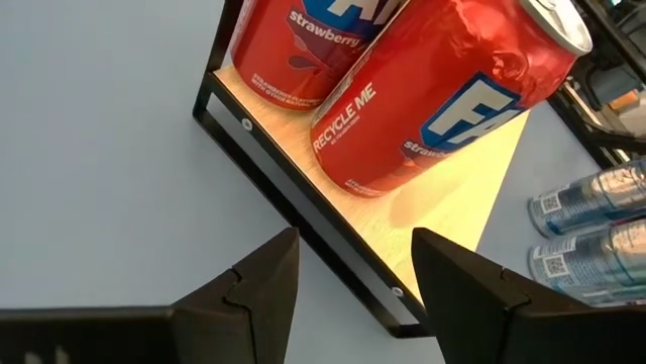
The lateral shift required before the jaws line up with the red can at (469, 59) is 0.040 m to the right.
Compared with the fingertips, the silver-and-blue beverage can at (602, 198) sits off to the side by 0.270 m to the right.
Aligning the TCP with the shelf board at (442, 202) requires a shift to the right.
